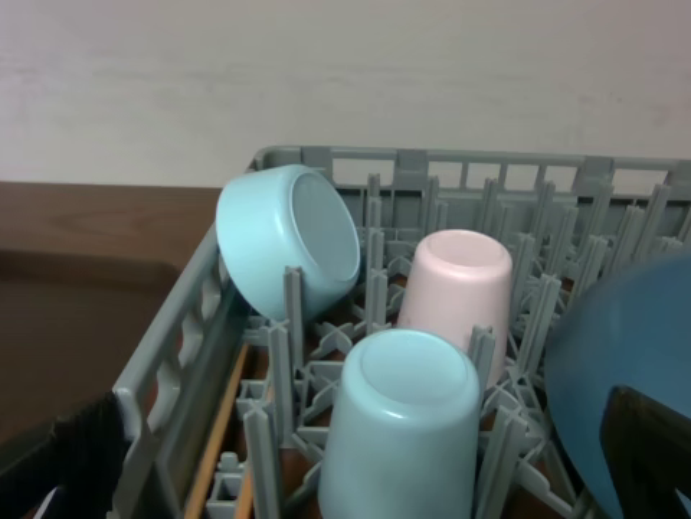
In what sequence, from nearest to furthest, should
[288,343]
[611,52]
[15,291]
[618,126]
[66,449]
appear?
[66,449] → [288,343] → [15,291] → [611,52] → [618,126]

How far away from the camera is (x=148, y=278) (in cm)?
42.3

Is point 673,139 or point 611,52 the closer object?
point 611,52

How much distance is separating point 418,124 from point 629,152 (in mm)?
275

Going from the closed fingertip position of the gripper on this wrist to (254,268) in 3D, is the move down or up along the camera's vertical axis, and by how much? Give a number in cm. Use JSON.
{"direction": "up", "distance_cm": 2.9}

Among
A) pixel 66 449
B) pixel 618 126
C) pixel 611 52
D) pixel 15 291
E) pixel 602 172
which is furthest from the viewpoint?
pixel 618 126

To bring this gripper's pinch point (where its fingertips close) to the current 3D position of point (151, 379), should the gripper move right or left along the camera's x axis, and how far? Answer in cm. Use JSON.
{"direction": "left", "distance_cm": 8.8}

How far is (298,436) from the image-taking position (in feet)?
0.89

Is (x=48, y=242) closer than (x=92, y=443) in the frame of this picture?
No

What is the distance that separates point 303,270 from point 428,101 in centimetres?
35.7

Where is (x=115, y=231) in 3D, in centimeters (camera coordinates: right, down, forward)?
(-24.4, -3.0, 50.5)

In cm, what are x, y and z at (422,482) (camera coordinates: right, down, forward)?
(2.9, 8.4, 17.6)

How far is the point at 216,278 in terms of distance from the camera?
0.29 meters

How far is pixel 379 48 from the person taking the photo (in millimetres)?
535

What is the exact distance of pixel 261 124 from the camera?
58.6 centimetres

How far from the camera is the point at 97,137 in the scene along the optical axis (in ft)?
1.98

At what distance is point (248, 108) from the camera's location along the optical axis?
1.895 ft

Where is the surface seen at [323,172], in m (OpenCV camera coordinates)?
(-0.021, -0.087, 0.466)

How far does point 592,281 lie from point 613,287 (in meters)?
0.14

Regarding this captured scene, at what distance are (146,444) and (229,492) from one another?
0.07m

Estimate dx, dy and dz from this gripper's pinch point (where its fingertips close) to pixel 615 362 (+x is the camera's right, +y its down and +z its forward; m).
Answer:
(0.115, 0.011, 0.105)

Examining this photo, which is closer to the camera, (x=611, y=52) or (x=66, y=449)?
(x=66, y=449)

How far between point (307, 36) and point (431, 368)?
0.47 meters

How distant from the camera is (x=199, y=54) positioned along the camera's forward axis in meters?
0.55

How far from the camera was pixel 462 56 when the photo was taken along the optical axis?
0.54 meters

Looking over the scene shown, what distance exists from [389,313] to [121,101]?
0.44 metres

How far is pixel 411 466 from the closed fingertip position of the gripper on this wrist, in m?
0.09
